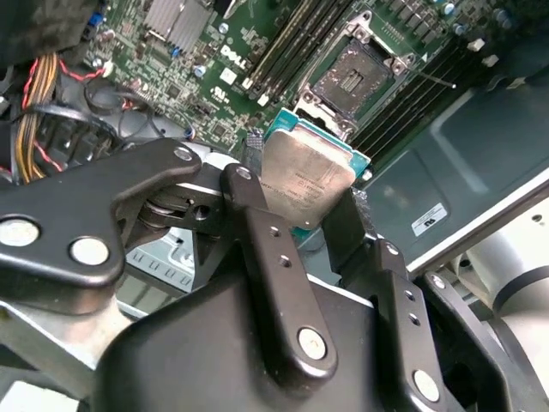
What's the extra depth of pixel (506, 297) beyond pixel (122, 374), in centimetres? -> ~30.7 centimeters.
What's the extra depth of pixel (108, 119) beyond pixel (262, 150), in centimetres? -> ~20.9 centimeters.
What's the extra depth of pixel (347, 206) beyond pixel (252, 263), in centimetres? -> ~6.8 centimeters.
